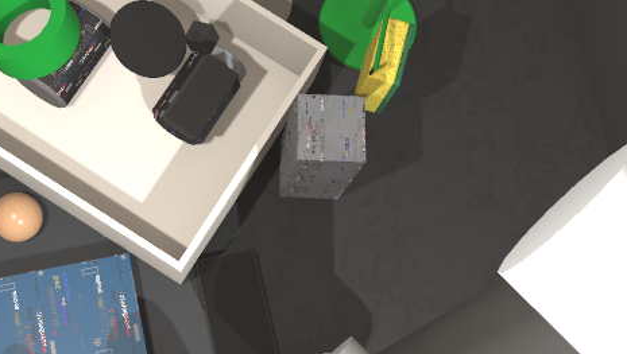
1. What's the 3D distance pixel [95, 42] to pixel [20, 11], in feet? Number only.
0.3
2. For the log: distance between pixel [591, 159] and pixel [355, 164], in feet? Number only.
1.2
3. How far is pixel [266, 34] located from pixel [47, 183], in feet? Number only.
1.0
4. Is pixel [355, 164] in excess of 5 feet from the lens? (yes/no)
no
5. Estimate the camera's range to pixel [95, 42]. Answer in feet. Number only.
3.9
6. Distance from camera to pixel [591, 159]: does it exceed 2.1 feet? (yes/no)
yes
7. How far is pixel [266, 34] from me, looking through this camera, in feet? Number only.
4.0
